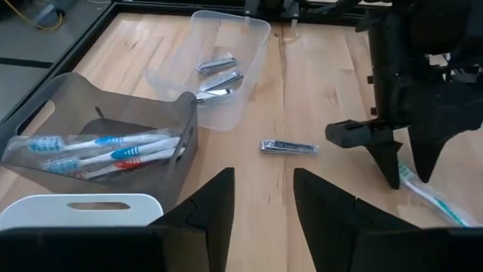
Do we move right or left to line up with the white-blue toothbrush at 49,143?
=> left
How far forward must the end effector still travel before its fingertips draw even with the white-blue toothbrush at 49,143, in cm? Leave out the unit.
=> 15.0
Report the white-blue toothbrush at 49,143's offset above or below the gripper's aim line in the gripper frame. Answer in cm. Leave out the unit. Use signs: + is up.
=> -4.1
